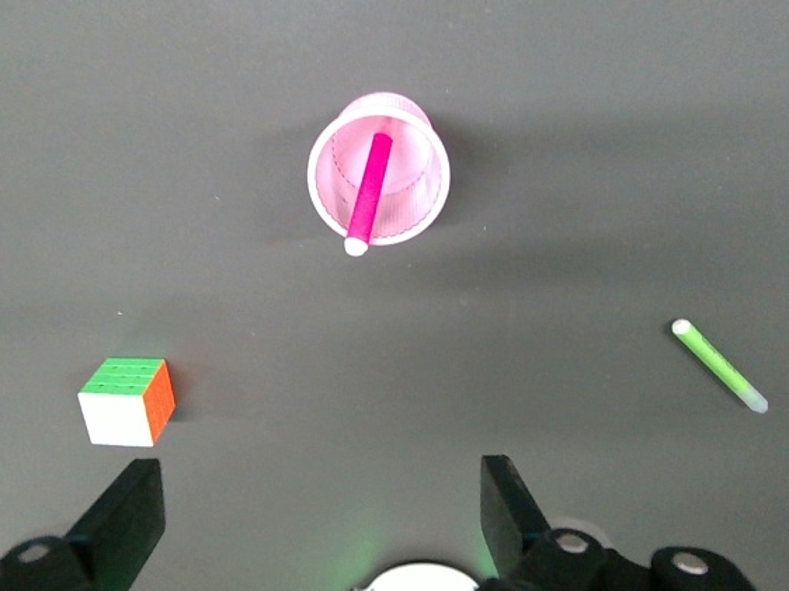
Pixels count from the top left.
To center the gripper's aim on the pink cup, which vertical direction in the camera picture?
Answer: Up, in its own frame.
How long is a straight line from the fingertips to the pink marker @ (358, 237) in millimeters?
Answer: The gap is 180 mm.
Tell me whether the pink cup sits left of the fingers. True or false?
Answer: false
